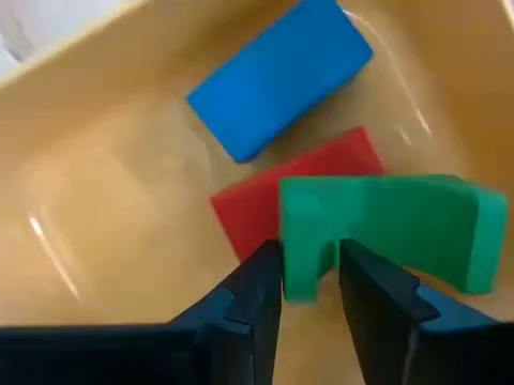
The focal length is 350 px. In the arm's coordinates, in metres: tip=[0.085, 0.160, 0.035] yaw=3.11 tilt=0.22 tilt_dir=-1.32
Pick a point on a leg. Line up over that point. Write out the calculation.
Leg: pixel (306, 273)
Where the gripper would land: (313, 252)
Offset right in the image ~ -0.002 m
Offset up in the image ~ -0.004 m
Image right, in the arm's axes = (cos(yaw), sin(yaw)) = (cos(3.11), sin(3.11)) = (-1.000, 0.032)
Image up, in the arm's axes = (-sin(yaw), cos(yaw)) = (-0.032, -1.000)
Move = offset right * image right + offset up * image up = -0.002 * (-1.000, 0.032) + (-0.004) * (-0.032, -1.000) = (0.002, 0.004) m
Goal = tip + move = (0.085, 0.160) + (0.002, 0.004) = (0.087, 0.164) m
Length of the move = sqrt(0.002**2 + 0.004**2) = 0.004 m
Lined up already (within 0.02 m)? 0.004 < 0.02, so yes
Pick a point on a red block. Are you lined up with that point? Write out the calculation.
Red block: pixel (251, 208)
Where the gripper would land: (313, 252)
Offset right in the image ~ -0.022 m
Offset up in the image ~ 0.011 m
Image right, in the arm's axes = (cos(yaw), sin(yaw)) = (cos(3.11), sin(3.11)) = (-1.000, 0.032)
Image up, in the arm's axes = (-sin(yaw), cos(yaw)) = (-0.032, -1.000)
Move = offset right * image right + offset up * image up = -0.022 * (-1.000, 0.032) + 0.011 * (-0.032, -1.000) = (0.022, -0.012) m
Goal = tip + move = (0.085, 0.160) + (0.022, -0.012) = (0.107, 0.148) m
Length of the move = sqrt(0.022**2 + (-0.012)**2) = 0.025 m
Lined up (within 0.02 m)? 0.025 >= 0.02, so no
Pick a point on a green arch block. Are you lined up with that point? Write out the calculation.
Green arch block: pixel (404, 229)
Where the gripper would land: (313, 252)
Offset right in the image ~ 0.028 m
Offset up in the image ~ 0.007 m
Image right, in the arm's axes = (cos(yaw), sin(yaw)) = (cos(3.11), sin(3.11)) = (-1.000, 0.032)
Image up, in the arm's axes = (-sin(yaw), cos(yaw)) = (-0.032, -1.000)
Move = offset right * image right + offset up * image up = 0.028 * (-1.000, 0.032) + 0.007 * (-0.032, -1.000) = (-0.028, -0.006) m
Goal = tip + move = (0.085, 0.160) + (-0.028, -0.006) = (0.057, 0.154) m
Length of the move = sqrt((-0.028)**2 + (-0.006)**2) = 0.029 m
Lined up (within 0.02 m)? 0.029 >= 0.02, so no
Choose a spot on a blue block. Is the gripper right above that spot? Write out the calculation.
Blue block: pixel (278, 77)
Where the gripper would land: (313, 252)
Offset right in the image ~ -0.012 m
Offset up in the image ~ 0.055 m
Image right, in the arm's axes = (cos(yaw), sin(yaw)) = (cos(3.11), sin(3.11)) = (-1.000, 0.032)
Image up, in the arm's axes = (-sin(yaw), cos(yaw)) = (-0.032, -1.000)
Move = offset right * image right + offset up * image up = -0.012 * (-1.000, 0.032) + 0.055 * (-0.032, -1.000) = (0.010, -0.055) m
Goal = tip + move = (0.085, 0.160) + (0.010, -0.055) = (0.095, 0.105) m
Length of the move = sqrt(0.010**2 + (-0.055)**2) = 0.056 m
Lined up (within 0.02 m)? 0.056 >= 0.02, so no
